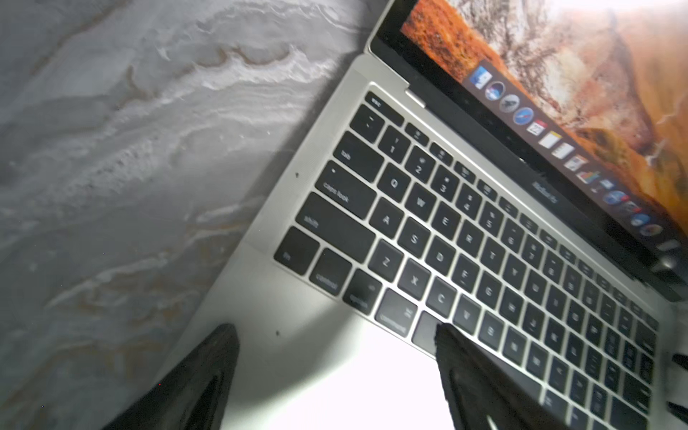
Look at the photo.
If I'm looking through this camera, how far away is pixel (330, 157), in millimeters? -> 123mm
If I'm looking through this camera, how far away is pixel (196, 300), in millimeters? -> 104mm
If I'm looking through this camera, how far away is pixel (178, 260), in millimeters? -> 104mm
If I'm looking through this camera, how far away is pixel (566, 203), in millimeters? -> 165mm
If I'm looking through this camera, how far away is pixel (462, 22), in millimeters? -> 127mm
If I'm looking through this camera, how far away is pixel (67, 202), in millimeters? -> 97mm
